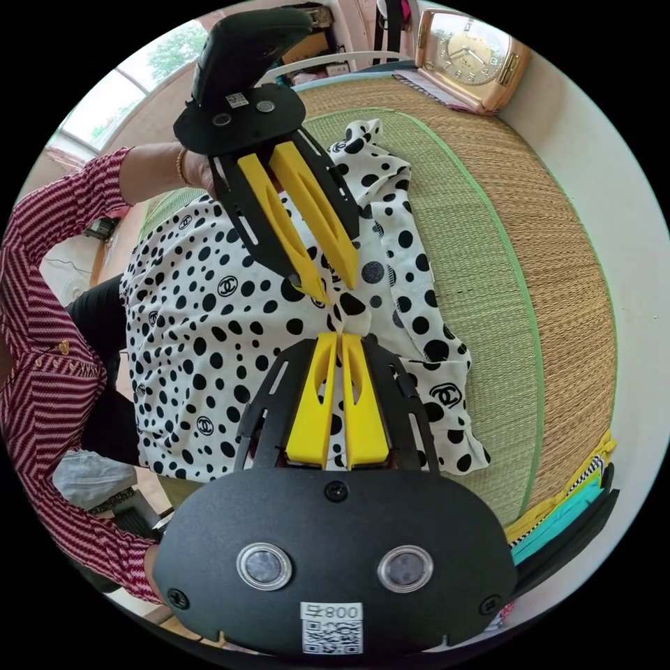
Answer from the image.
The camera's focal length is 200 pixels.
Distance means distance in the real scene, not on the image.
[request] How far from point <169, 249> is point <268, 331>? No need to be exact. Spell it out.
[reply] Two hundred ninety-seven millimetres
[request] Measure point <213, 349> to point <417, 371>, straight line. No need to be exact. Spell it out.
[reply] Two hundred seventy-five millimetres
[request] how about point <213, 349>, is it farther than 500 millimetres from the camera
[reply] Nope
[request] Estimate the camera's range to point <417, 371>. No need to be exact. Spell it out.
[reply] One hundred eighty-five millimetres
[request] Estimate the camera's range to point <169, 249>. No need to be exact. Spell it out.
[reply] Two hundred seventy-six millimetres
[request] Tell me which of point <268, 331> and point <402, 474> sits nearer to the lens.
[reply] Point <402, 474>
